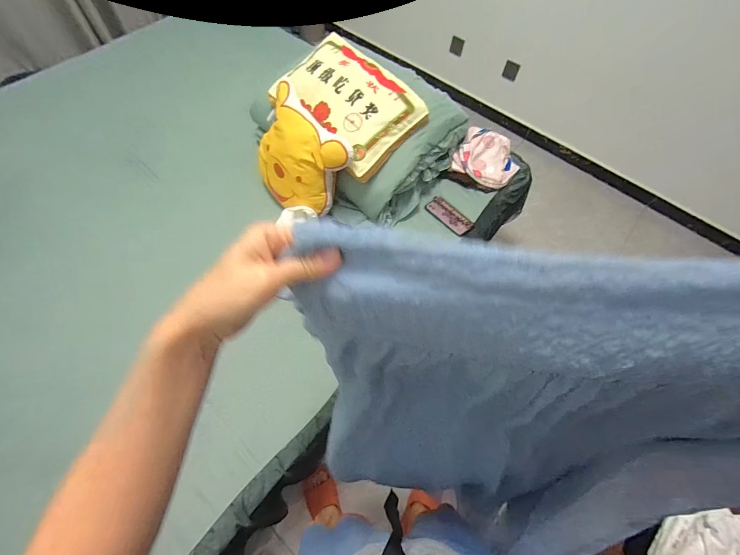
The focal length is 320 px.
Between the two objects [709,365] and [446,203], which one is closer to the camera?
[709,365]

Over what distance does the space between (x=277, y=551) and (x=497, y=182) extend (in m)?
1.484

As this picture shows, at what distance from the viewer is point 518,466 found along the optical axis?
1.493 ft

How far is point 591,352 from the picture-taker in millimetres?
232

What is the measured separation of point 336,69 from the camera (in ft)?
3.217

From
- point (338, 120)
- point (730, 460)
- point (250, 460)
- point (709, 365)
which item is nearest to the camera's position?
point (709, 365)

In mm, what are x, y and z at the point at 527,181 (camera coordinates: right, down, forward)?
(602, -366, 1236)

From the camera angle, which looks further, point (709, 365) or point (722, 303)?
point (709, 365)

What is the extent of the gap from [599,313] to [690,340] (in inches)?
2.41

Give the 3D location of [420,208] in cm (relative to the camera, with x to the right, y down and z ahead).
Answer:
(17.4, -23.5, 111.1)

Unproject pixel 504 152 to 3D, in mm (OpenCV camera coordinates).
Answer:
(494, -460, 1188)

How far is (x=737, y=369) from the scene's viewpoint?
21.9cm

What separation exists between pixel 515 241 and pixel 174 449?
71.13 inches

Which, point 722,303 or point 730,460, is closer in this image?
point 722,303

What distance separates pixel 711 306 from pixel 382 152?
86.5 cm

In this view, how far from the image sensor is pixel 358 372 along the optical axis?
15.33 inches

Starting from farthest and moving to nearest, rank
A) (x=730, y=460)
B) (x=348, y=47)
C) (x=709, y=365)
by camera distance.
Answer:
1. (x=348, y=47)
2. (x=730, y=460)
3. (x=709, y=365)

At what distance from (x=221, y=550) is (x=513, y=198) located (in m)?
1.320

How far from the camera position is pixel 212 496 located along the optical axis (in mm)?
705

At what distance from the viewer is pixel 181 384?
0.232 meters

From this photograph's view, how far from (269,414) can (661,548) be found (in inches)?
36.11

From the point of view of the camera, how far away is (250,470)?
72.9cm

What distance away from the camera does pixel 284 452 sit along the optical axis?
2.468 ft
